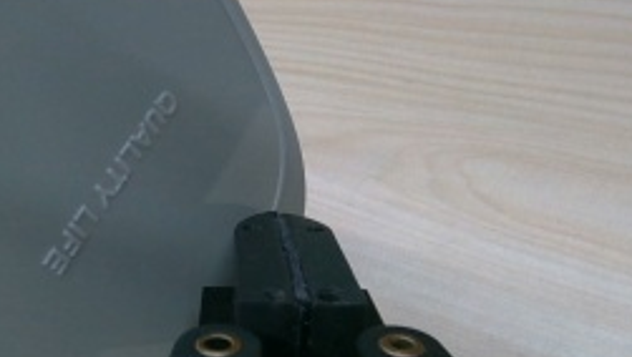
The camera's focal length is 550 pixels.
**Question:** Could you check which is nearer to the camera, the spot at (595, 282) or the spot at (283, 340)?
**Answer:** The spot at (283, 340) is in front.

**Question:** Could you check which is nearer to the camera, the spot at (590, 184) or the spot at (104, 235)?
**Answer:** The spot at (104, 235) is in front.

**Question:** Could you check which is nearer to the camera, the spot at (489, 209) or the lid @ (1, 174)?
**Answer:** The lid @ (1, 174) is in front.

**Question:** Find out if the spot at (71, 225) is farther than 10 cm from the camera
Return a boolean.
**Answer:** False

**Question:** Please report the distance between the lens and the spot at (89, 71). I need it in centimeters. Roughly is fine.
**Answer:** Somewhere near 8 cm.

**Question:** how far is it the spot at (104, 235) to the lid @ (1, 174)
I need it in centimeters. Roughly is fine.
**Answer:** About 2 cm apart.

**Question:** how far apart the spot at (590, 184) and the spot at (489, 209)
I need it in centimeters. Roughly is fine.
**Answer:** My estimate is 4 cm.

